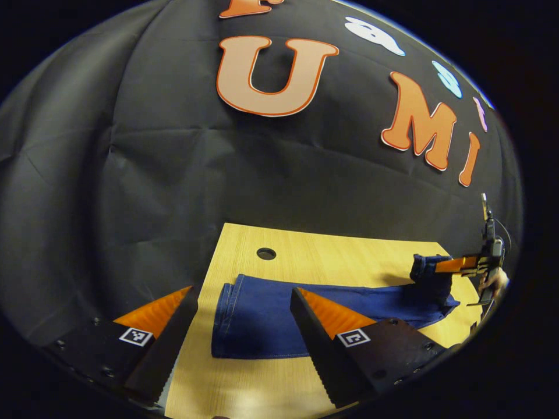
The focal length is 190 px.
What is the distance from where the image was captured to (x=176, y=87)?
33.9 cm

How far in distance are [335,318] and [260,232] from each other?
0.54 meters

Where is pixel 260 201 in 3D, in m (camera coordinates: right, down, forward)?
(-0.060, -0.029, 0.596)

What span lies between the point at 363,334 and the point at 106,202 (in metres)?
0.59

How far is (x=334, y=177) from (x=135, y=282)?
80.3 cm

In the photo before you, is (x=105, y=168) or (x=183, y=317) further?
(x=105, y=168)

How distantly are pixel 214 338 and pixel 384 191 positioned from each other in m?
0.67

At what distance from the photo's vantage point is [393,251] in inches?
25.48

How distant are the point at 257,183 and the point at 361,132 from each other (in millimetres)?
363

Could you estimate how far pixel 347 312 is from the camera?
0.347ft

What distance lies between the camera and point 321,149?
49.9 centimetres

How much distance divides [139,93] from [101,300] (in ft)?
2.45

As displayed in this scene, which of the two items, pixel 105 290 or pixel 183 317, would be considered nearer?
pixel 183 317

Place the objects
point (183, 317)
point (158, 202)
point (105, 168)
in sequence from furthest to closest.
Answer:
1. point (158, 202)
2. point (105, 168)
3. point (183, 317)

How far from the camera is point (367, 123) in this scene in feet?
1.47

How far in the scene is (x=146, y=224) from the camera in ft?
1.53

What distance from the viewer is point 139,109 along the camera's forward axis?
0.32 meters

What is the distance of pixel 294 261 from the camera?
523mm

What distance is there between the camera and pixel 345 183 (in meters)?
0.56

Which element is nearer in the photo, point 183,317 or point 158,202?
point 183,317

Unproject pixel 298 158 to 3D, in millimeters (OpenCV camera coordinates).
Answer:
(58, -164, 516)

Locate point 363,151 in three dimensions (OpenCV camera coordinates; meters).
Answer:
(0.261, -0.196, 0.499)

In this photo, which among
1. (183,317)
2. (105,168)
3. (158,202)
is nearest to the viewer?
(183,317)
